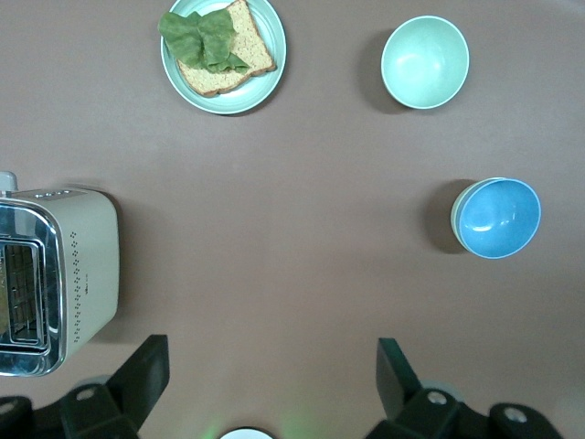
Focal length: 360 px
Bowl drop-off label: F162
(1) The round sage-green bowl at column 455, row 211 is how far from the camera, in mm? Digits only.
Solution: 589
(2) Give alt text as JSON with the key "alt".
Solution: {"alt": "Robot gripper view of a toaster, a plate of bread with green leaves, and bowls on a grey-brown surface"}
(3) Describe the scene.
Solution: A plain grey-brown surface holds a toaster at the left, a plate with bread and green leaves at the top, and mint-green and blue bowls at the right. Two black gripper fingers reach in from the bottom edge.
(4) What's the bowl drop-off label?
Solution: F162
(5) What's the distance to point column 169, row 122 from the camera position, in mm? Digits only.
Solution: 601
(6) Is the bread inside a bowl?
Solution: No, it's on a plate.
